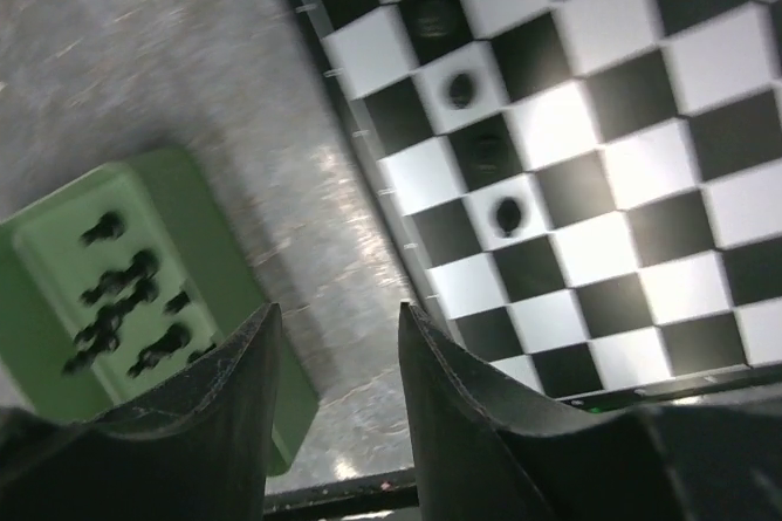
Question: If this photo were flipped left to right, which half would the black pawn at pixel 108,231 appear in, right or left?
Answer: Right.

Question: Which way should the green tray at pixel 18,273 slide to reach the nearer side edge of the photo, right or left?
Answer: Left.

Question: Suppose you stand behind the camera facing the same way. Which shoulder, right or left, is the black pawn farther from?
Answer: Right.

